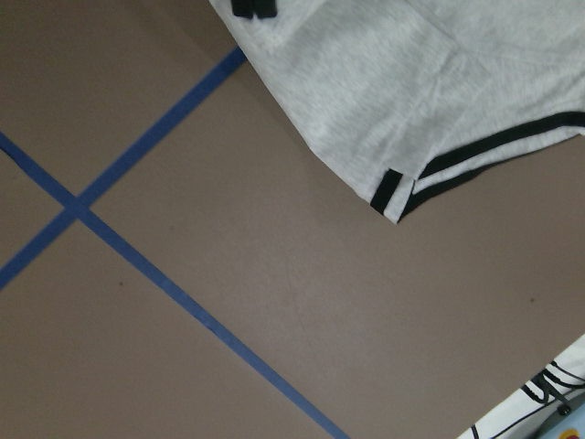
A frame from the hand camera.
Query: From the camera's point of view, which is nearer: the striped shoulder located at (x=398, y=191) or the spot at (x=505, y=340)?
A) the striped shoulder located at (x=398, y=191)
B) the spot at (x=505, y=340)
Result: A
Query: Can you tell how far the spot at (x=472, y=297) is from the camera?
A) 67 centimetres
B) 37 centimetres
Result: B
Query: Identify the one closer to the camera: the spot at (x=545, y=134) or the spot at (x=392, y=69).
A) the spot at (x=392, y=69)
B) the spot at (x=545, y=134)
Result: A
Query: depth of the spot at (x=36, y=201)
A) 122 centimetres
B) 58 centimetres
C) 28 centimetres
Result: C
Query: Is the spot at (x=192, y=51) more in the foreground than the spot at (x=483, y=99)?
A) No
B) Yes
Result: B
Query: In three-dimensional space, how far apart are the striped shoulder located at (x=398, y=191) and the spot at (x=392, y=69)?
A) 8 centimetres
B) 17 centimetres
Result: A
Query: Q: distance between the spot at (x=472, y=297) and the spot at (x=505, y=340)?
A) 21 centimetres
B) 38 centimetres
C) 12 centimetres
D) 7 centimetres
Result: D
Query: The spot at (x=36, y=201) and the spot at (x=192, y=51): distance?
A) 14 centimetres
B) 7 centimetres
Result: A
